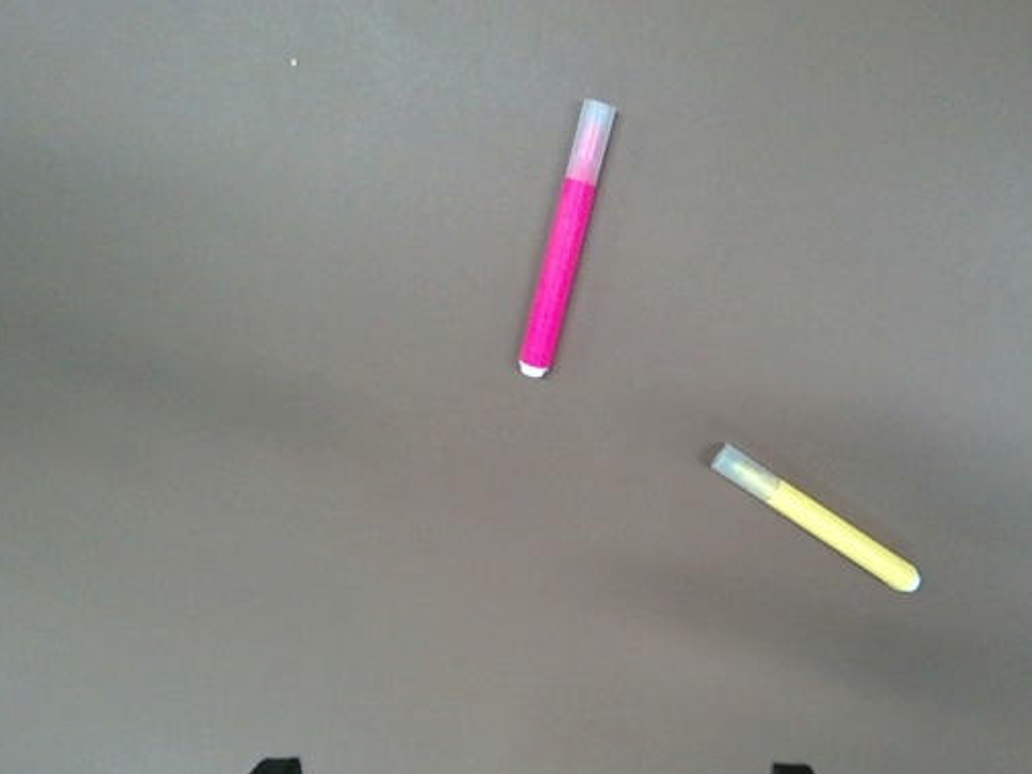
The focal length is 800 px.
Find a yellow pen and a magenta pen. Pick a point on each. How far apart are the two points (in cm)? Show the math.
Yellow pen: at (732, 465), depth ≈ 41.9 cm
Magenta pen: at (596, 113), depth ≈ 36.9 cm
Offset in the image plane ≈ 17.8 cm
Depth offset = 41.9 - 36.9 = 5.0 cm
Straight-line distance = √(offset in the image plane² + depth offset²) = √(17.8² + 5.0²) = 18.5 cm
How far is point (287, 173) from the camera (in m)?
0.391
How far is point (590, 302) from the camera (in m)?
0.403
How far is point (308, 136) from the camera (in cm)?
38.5
